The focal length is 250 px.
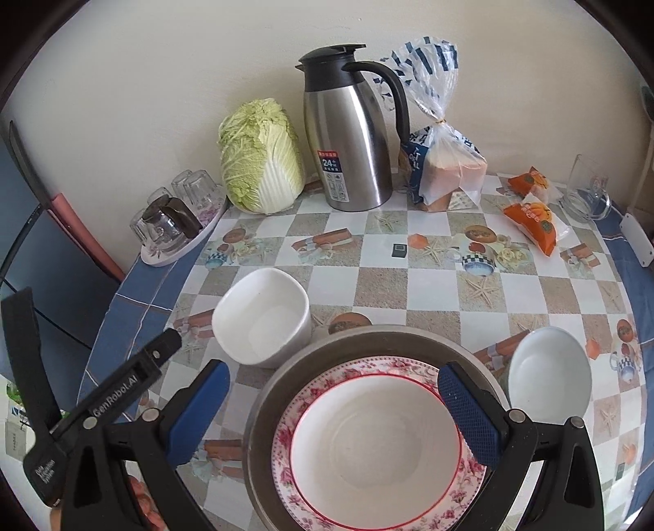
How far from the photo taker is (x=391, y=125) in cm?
35.2

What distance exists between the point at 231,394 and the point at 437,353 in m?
0.242

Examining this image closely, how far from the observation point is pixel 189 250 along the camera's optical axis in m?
0.463

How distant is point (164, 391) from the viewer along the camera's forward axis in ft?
0.958

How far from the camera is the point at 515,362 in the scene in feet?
0.589

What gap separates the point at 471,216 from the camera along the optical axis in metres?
0.352

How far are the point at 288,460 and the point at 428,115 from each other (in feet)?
1.407

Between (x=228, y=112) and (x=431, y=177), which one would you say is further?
(x=228, y=112)

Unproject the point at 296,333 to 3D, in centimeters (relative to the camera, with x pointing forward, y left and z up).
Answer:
(23.8, 3.4, -4.4)

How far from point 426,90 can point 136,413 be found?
645 mm

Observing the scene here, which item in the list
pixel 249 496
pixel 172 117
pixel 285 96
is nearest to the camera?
pixel 249 496

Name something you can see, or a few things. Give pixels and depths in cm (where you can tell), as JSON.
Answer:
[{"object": "small white round bowl", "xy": [550, 374]}, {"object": "white squarish bowl", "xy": [262, 317], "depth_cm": 32.9}, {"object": "bread bag", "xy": [446, 163], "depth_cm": 28.8}, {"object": "napa cabbage", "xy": [262, 159], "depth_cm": 33.8}, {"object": "glass mug", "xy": [587, 192]}, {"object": "metal basin", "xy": [368, 339], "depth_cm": 22.4}]

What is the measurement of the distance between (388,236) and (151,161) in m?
0.695

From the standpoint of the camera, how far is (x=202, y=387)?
0.271 ft

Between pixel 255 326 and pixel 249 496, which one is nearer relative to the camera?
pixel 249 496

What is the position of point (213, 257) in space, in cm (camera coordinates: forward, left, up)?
(42.9, 22.1, 5.7)

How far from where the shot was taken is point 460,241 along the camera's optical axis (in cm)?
32.6

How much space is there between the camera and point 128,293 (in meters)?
0.452
